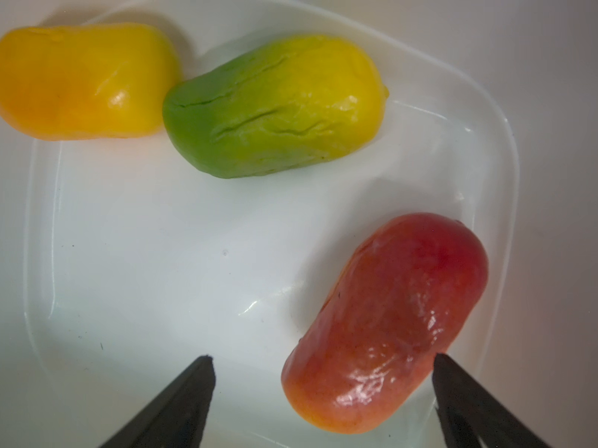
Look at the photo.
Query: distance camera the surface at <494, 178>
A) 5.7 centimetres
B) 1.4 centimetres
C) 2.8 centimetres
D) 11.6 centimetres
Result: D) 11.6 centimetres
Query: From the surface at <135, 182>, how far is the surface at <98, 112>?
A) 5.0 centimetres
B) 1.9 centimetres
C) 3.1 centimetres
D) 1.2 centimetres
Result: A) 5.0 centimetres
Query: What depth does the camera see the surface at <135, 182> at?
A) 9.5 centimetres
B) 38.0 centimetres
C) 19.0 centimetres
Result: C) 19.0 centimetres
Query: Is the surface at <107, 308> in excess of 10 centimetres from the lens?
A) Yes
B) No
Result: A) Yes
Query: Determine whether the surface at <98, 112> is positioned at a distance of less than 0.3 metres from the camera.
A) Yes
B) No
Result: A) Yes
